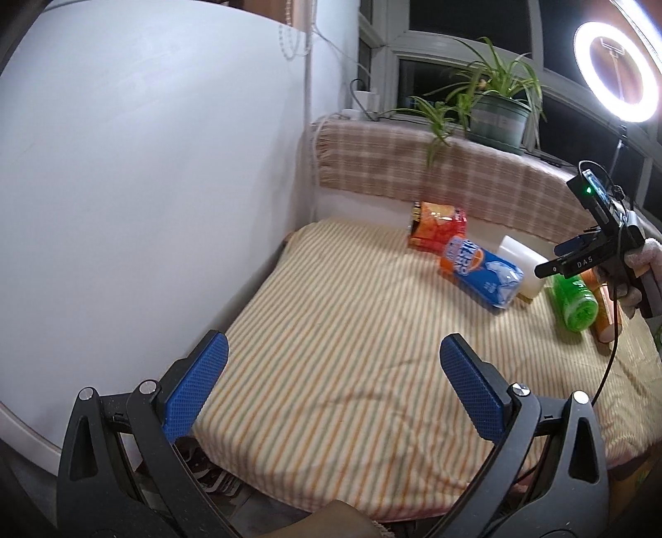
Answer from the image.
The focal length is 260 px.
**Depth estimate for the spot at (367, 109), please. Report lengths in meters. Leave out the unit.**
0.581

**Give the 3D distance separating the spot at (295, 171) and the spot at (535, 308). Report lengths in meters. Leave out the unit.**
0.511

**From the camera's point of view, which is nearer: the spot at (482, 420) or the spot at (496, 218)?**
spot at (482, 420)

